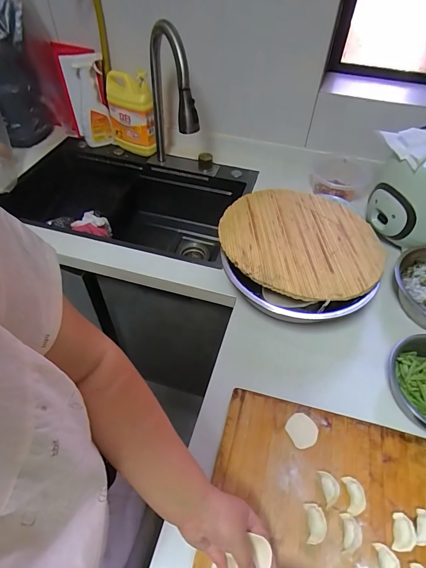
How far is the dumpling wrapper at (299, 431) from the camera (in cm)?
55.5
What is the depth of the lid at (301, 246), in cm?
74.2
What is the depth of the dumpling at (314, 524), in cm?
46.5
